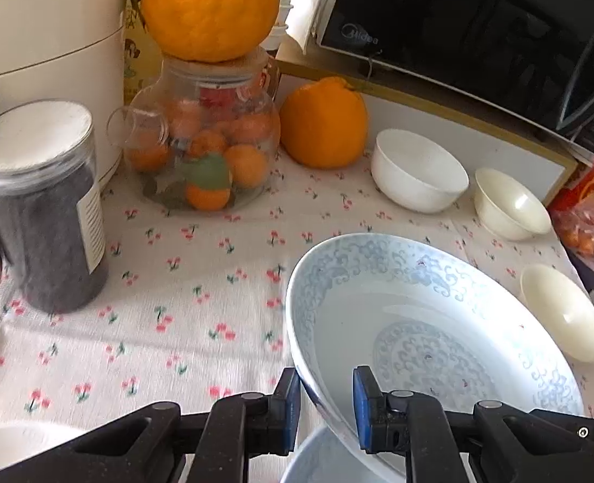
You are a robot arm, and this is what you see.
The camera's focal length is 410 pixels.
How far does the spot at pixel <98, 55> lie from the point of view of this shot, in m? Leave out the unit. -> 0.223
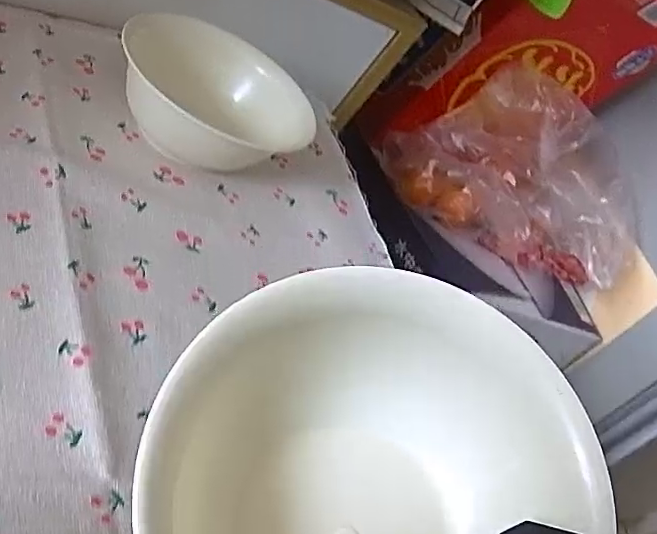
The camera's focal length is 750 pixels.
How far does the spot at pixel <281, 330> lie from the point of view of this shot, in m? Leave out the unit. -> 0.173
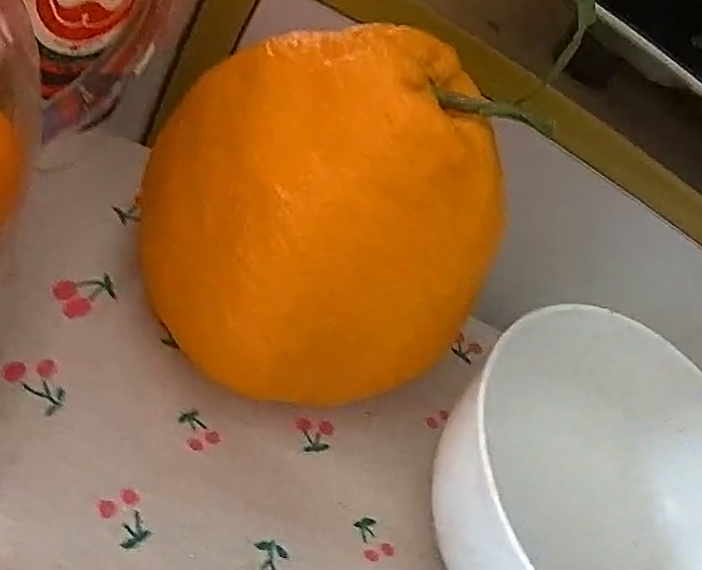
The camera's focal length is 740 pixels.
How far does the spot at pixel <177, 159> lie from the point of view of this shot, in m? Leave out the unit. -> 0.184
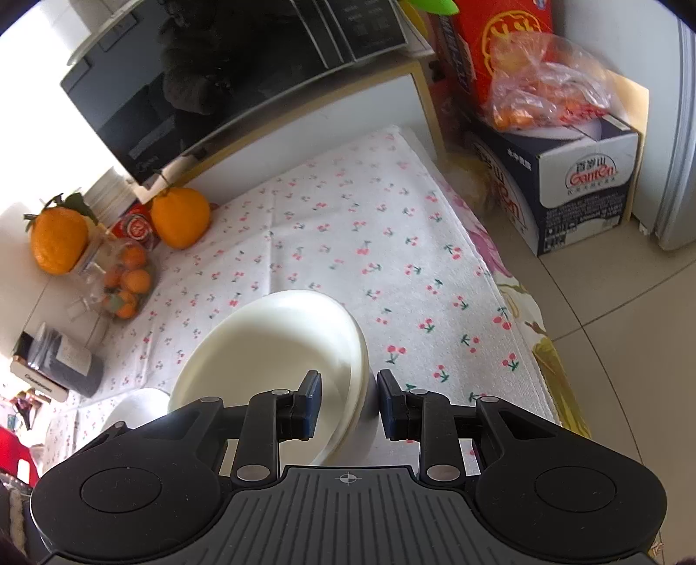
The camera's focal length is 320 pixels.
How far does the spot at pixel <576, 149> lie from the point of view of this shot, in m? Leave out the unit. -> 0.380
